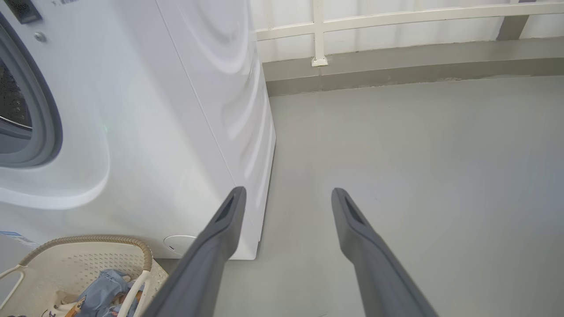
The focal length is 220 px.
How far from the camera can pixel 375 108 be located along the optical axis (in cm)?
77.7

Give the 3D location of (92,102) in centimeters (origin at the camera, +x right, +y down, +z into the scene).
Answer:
(-17.7, -5.2, 19.6)

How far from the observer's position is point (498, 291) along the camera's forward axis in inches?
12.99

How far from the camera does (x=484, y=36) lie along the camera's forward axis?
92.6cm

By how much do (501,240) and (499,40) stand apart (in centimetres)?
102.2

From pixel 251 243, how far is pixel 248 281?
78 millimetres

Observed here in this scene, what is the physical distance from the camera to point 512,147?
0.543 metres

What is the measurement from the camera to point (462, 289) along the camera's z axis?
343 mm

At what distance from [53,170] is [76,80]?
193mm

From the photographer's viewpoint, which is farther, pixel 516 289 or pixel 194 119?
pixel 516 289

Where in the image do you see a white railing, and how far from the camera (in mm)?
(317, 27), 860 mm

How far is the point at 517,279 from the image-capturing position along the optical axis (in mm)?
335

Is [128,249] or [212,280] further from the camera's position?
[128,249]

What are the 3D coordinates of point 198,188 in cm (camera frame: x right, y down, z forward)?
(-10.2, 3.8, 26.7)

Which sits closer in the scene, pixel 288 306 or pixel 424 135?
pixel 288 306

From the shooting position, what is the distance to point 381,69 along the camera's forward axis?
85.5 centimetres

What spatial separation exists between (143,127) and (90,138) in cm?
9.4

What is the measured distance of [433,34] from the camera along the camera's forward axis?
94.5 centimetres

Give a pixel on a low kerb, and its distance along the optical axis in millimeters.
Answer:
[396,66], 856 millimeters
